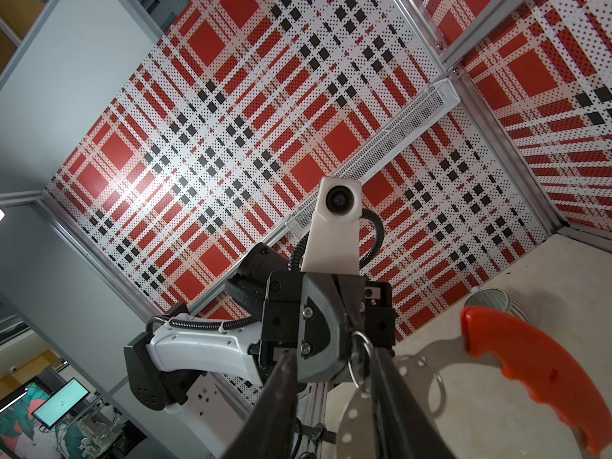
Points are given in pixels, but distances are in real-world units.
The Euclidean distance from pixel [591, 235] to pixel [560, 49] measures 39 cm.
The camera sees pixel [234, 201] at a depth of 73 cm.
Looking through the camera, pixel [49, 99] is about 77 cm away.
Between pixel [48, 136] and pixel [451, 235], the one that lies farther from the camera is pixel [48, 136].
